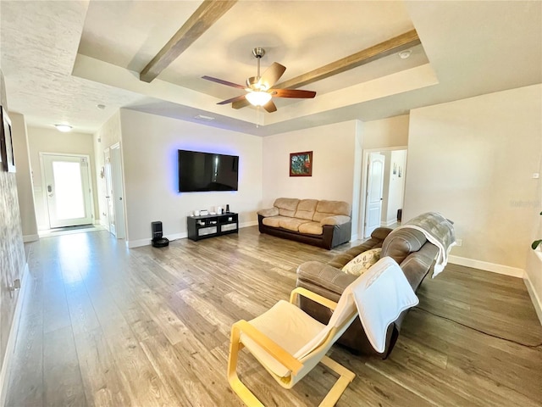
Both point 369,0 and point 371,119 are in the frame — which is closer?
point 369,0

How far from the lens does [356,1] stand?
205 cm

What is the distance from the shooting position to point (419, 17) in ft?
6.12

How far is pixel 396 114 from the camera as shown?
4.32m

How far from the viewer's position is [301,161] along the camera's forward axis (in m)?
5.79

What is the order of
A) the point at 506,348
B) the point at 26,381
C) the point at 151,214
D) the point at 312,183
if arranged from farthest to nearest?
the point at 312,183, the point at 151,214, the point at 506,348, the point at 26,381

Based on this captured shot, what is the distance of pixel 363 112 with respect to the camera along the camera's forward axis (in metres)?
4.27

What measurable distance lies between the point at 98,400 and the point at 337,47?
3.93 meters

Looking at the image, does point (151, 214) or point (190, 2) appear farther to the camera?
point (151, 214)

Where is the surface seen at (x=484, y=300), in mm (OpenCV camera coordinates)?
(2477, 1123, 2596)

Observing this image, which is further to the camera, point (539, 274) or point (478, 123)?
point (478, 123)

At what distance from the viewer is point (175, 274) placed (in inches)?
127

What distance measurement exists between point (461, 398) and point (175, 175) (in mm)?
5277

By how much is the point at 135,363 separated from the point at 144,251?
113 inches

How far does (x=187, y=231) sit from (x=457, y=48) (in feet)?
17.6

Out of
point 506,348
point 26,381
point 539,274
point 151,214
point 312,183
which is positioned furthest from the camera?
point 312,183

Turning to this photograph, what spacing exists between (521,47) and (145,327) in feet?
14.7

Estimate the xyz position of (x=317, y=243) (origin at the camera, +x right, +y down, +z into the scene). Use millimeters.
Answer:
(949, 828, 4609)

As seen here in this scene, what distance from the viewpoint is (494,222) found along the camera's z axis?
3.36m

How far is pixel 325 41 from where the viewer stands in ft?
8.71

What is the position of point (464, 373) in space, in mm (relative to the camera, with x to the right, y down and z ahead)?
(1403, 1231, 1624)

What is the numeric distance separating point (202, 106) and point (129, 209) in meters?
2.47

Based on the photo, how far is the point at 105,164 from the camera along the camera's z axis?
5.52 metres
